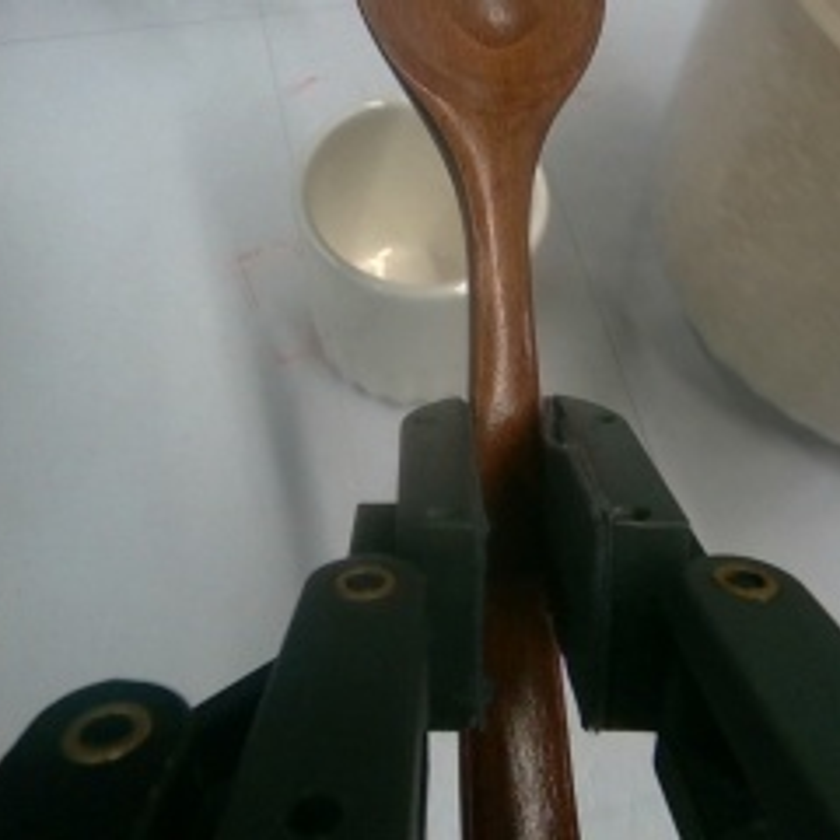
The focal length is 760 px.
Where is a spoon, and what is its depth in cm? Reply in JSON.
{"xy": [488, 57], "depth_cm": 10.2}
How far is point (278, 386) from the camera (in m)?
0.241
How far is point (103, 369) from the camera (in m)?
0.240
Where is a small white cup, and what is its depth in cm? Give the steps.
Location: (383, 215)
Opposite edges: (372, 103), (398, 399)
Size in the image = sqrt((398 - 372)^2 + (399 - 103)^2) = 297 px
Actual size ≈ 8.3 cm
Depth = focal length * actual size / size in the image = 760 * 8.3 / 297 = 21.2 cm
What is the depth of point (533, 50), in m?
0.103
